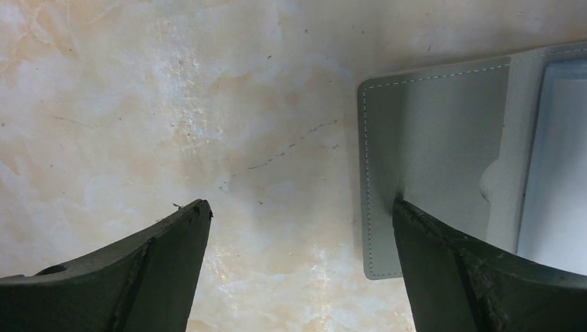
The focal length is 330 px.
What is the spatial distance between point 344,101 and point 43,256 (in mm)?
202

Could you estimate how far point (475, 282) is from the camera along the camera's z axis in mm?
78

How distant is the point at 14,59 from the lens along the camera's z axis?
152mm

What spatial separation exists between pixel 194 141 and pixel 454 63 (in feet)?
0.393

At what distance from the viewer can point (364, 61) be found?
136 millimetres

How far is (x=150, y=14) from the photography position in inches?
5.40

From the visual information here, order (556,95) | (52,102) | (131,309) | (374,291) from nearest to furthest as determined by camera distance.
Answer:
1. (131,309)
2. (556,95)
3. (52,102)
4. (374,291)

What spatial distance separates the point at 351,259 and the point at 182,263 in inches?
3.74

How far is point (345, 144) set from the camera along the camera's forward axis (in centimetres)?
15.1

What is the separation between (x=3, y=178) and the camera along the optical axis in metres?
0.181

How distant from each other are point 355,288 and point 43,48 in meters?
0.195

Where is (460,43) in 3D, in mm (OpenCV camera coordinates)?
(66, -49, 129)

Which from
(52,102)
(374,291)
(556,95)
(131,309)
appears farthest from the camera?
(374,291)

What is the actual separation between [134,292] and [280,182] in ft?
0.296

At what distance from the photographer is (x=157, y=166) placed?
0.547 feet

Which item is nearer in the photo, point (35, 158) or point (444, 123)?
point (444, 123)

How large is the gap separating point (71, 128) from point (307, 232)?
0.129 m

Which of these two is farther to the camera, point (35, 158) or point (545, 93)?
point (35, 158)

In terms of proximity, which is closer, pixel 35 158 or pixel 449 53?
pixel 449 53

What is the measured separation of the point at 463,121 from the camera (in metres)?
0.139

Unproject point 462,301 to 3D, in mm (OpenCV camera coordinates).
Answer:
(44, 35, 84)

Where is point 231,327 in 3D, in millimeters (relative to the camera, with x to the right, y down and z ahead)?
(-40, 103, 211)

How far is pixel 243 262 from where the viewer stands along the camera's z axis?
0.187 m
